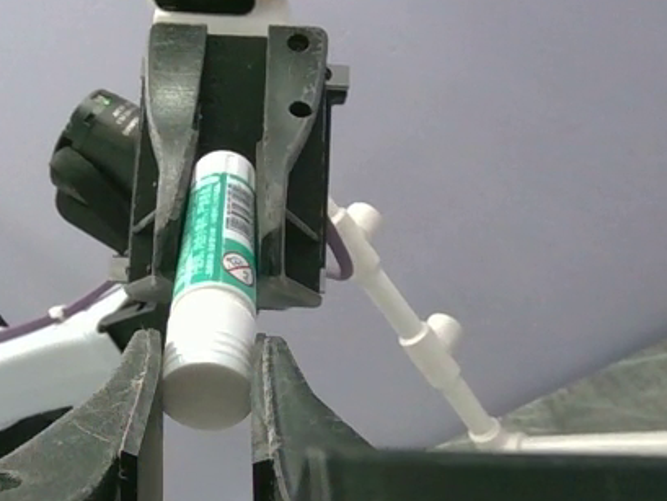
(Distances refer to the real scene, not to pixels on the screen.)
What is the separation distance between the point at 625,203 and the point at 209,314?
0.703m

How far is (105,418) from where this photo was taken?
0.313 ft

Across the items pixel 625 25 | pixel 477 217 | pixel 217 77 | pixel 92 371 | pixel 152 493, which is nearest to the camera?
pixel 152 493

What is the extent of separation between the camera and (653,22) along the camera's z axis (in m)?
0.701

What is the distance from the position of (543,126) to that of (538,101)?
26 millimetres

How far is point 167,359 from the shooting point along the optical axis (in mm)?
138

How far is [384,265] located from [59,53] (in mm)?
418

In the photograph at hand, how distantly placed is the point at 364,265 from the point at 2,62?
450 mm

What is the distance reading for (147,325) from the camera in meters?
0.369

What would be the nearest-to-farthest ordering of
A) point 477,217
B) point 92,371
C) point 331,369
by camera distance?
1. point 92,371
2. point 477,217
3. point 331,369

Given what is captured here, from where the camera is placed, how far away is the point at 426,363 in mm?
710

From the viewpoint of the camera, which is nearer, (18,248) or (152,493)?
(152,493)

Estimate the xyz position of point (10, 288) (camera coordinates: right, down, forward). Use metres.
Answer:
(-0.396, 0.046, 0.826)

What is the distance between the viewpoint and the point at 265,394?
10.9 centimetres

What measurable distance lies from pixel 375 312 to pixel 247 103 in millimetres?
583

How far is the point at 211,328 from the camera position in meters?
0.142

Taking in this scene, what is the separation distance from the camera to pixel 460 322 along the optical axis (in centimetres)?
81.1

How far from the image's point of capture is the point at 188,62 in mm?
241

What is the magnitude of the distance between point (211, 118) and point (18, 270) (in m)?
0.678

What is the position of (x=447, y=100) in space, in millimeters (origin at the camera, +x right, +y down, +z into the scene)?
(110, -148, 718)

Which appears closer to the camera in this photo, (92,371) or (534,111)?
(92,371)

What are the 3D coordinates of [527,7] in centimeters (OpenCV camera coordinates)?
(17.9, -22.7, 68.9)

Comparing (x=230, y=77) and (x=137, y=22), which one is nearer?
(x=230, y=77)
